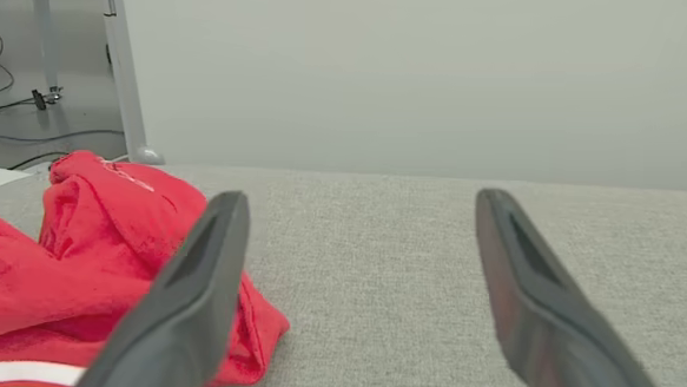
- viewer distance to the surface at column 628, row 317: 32.1 centimetres
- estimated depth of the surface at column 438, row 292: 33.7 centimetres
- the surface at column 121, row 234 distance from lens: 30.2 centimetres
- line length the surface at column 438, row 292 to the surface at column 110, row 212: 18.9 centimetres
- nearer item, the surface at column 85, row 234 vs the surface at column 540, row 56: the surface at column 85, row 234
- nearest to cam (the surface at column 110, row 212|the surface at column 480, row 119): the surface at column 110, row 212
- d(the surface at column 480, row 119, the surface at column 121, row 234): 47.8 centimetres
